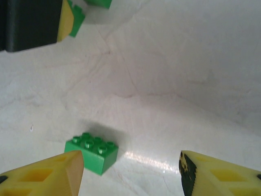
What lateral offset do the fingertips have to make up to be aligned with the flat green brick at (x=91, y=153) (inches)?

1.5 inches left

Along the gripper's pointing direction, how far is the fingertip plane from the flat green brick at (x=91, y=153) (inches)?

1.9 inches

